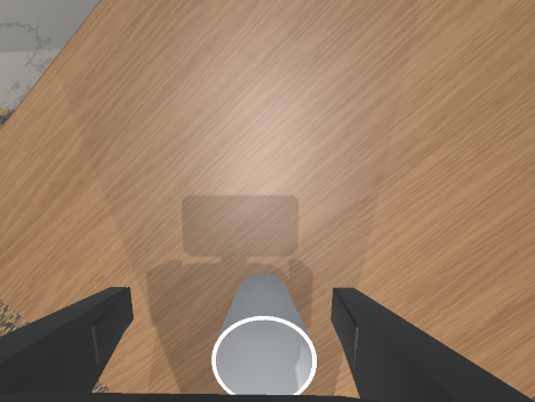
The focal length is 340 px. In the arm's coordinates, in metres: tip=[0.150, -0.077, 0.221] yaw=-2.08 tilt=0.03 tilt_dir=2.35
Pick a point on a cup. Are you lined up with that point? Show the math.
Cup: at (264, 343)
Where the gripper would land: (247, 209)
Offset right in the picture ≈ 0.017 m
Offset up in the picture ≈ -0.121 m
Picture right, in the arm's axes = (cos(yaw), sin(yaw)) = (cos(-2.08), sin(-2.08)) = (-0.487, -0.873)
Picture up, in the arm's axes = (-sin(yaw), cos(yaw)) = (0.873, -0.487)
Move = offset right × picture right + offset up × picture up = 0.017 × (-0.487, -0.873) + (-0.121) × (0.873, -0.487) = (-0.114, 0.044) m
New position = tip + move = (0.150, -0.077) + (-0.114, 0.044) = (0.036, -0.033) m
Length of the move = √((-0.114)² + 0.044²) = 0.122 m
Lined up (within 0.02 m)? 0.122 ≥ 0.02, so no
